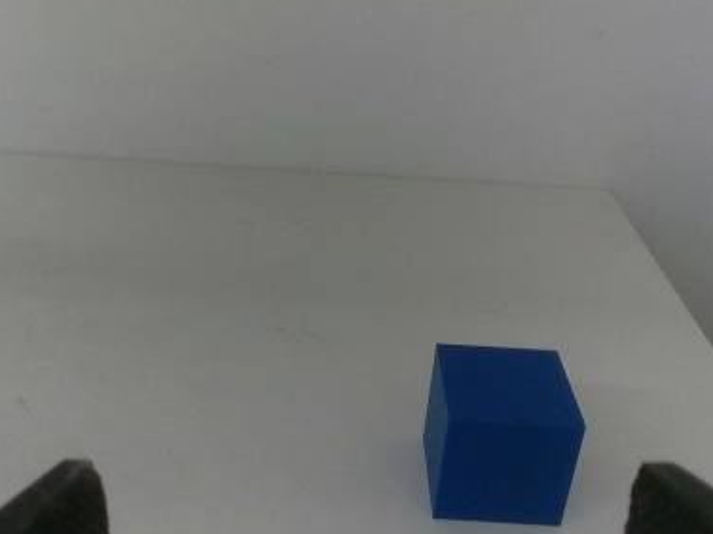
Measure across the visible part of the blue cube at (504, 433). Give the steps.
Real span ≈ 6.9 cm
Edges: (499, 521), (510, 349)
Apparent span = √((510 − 499)² + (521 − 349)²) = 172 px
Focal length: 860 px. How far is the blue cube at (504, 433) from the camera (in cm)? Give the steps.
Distance = focal length × real span / apparent span = 860 × 6.9 / 172 = 34.5 cm
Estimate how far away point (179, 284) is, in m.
0.490
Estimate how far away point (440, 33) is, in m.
0.605
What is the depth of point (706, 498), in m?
0.104
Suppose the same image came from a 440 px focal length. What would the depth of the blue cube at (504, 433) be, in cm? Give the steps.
Distance = focal length × real span / apparent span = 440 × 6.9 / 172 = 17.7 cm
